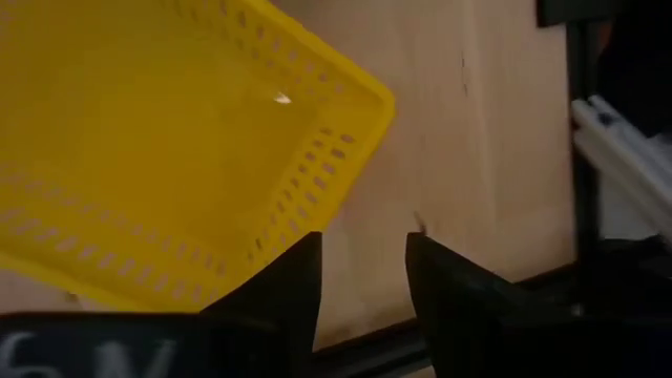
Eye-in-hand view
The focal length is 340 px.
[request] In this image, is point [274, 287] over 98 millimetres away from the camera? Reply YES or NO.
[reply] NO
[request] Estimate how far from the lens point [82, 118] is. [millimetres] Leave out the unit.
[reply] 154
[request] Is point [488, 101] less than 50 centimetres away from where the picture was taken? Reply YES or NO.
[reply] YES
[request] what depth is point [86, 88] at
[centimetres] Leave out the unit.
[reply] 15.3
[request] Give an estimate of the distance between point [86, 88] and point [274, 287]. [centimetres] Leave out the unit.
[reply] 14.8
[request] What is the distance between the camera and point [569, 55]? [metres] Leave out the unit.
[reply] 0.215
